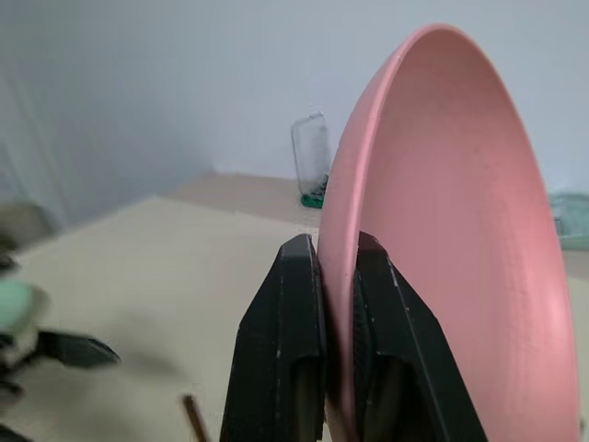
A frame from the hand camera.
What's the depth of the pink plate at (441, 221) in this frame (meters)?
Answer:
0.17 metres.
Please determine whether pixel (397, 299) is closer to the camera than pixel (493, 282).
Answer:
Yes.
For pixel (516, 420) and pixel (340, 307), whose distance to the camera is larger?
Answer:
Pixel (516, 420).
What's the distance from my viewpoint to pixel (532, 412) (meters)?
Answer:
0.17 metres.
